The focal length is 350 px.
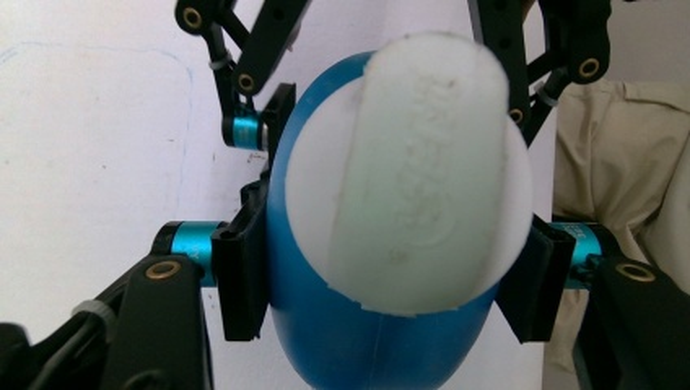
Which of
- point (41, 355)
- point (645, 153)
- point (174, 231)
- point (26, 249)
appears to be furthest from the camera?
point (645, 153)

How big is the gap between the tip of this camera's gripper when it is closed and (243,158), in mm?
203

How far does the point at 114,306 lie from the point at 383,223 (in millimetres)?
58

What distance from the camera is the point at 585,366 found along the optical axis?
0.238ft

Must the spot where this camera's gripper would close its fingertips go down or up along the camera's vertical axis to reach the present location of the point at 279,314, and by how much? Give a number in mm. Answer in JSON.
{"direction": "down", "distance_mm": 24}

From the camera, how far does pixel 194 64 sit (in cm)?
29.7

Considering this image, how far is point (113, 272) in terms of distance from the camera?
0.938 feet

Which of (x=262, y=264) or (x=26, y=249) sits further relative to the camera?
(x=26, y=249)

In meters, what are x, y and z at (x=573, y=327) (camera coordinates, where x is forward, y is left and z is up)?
(0.373, -0.243, -0.141)

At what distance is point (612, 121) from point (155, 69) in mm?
467

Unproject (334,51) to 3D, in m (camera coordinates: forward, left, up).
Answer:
(0.294, 0.009, 0.120)

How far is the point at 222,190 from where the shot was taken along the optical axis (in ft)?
0.94

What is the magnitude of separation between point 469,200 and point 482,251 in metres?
0.01

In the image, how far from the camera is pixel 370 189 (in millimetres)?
62

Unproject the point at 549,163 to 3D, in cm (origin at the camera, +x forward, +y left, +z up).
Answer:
(28.2, -16.4, 2.6)

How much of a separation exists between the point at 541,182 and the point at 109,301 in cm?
29.4

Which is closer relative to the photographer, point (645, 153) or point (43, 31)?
point (43, 31)

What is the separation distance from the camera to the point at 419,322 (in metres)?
0.08

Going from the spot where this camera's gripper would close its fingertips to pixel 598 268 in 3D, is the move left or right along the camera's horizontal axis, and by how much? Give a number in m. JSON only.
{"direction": "right", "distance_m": 0.043}

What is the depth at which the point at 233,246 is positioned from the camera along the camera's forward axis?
81 mm

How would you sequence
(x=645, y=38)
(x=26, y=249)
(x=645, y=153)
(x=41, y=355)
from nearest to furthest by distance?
(x=41, y=355) < (x=26, y=249) < (x=645, y=153) < (x=645, y=38)

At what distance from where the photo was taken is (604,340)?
0.07 meters

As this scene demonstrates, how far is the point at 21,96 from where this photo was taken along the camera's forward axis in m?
0.30

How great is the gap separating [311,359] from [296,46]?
26.7cm

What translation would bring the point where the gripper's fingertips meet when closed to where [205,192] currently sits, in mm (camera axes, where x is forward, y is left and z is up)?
(175, 123, 10)

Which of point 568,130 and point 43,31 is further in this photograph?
point 568,130
